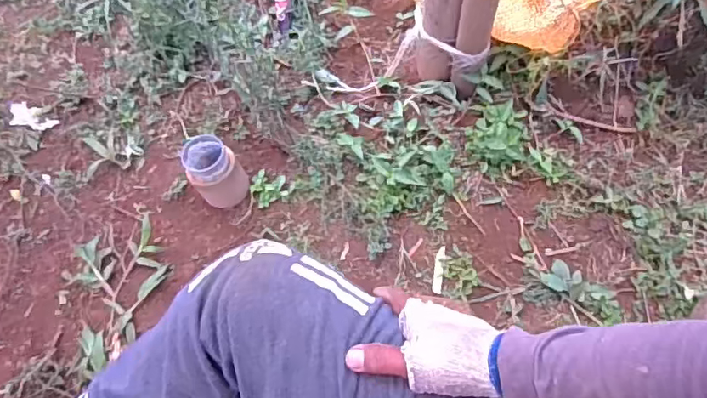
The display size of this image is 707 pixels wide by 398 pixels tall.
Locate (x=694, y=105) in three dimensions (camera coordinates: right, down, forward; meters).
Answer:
(0.548, -0.151, 0.862)

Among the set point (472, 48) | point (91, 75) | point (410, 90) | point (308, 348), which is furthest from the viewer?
point (91, 75)

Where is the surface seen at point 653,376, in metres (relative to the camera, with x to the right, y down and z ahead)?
(0.196, 0.116, 0.357)

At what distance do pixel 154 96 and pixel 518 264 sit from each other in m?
0.712

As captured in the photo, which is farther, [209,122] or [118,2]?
[118,2]

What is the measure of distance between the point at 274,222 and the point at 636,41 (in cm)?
66.9

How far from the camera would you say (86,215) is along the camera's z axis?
3.087 feet

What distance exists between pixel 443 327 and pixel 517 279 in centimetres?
35.5

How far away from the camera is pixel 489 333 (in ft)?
1.589

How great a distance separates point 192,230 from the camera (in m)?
0.912

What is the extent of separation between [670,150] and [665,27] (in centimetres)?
19.6

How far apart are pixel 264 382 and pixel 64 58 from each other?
2.860ft

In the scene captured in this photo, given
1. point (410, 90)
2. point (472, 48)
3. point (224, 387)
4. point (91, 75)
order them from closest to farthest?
point (224, 387), point (472, 48), point (410, 90), point (91, 75)

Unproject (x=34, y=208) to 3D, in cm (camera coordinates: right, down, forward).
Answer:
(-53.0, 1.6, 95.8)

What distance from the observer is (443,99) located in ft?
3.124

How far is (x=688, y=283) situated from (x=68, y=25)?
3.941 feet

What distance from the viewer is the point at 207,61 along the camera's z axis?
3.421 ft

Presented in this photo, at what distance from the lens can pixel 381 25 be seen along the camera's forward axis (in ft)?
3.346

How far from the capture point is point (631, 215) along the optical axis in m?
0.828

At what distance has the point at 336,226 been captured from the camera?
2.877 ft

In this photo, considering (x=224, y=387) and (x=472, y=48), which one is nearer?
(x=224, y=387)

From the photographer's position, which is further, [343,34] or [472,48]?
[343,34]

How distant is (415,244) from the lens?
0.854 metres
